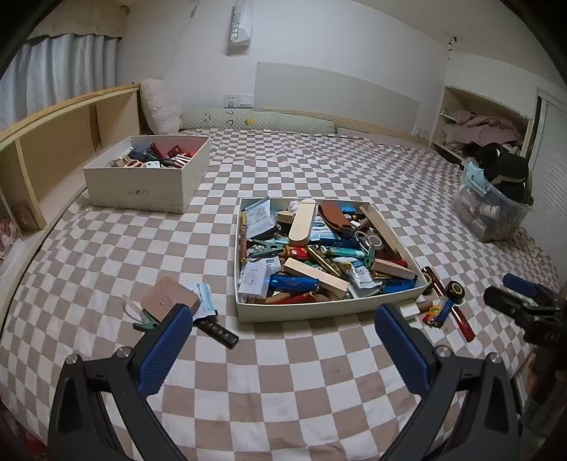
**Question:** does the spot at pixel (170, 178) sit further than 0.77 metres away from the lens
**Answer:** nope

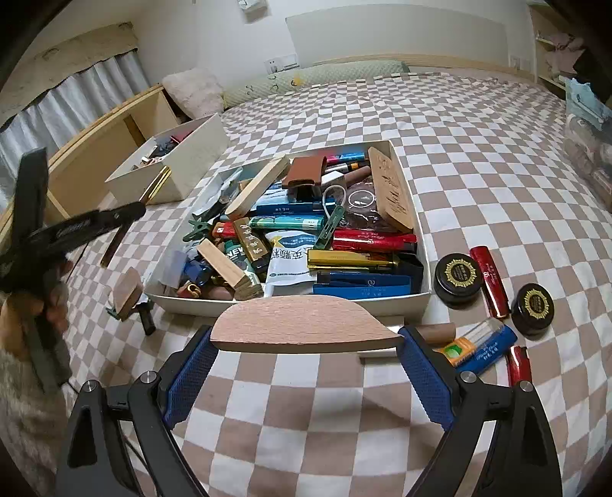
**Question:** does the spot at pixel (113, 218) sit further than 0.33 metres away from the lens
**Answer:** nope

